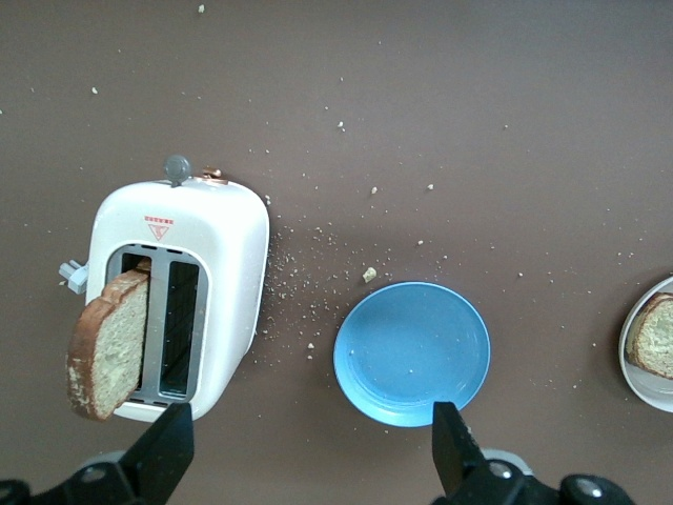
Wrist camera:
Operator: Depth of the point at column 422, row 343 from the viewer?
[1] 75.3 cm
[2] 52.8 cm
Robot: 2
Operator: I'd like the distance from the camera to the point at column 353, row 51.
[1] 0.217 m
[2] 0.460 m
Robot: 2
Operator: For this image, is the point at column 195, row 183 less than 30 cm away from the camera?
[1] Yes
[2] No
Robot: 2
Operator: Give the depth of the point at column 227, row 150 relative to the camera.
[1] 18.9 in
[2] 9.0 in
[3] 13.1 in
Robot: 1
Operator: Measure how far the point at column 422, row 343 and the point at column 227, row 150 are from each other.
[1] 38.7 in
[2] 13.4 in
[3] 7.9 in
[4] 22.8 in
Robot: 2
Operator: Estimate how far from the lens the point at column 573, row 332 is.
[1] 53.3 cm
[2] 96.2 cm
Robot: 1
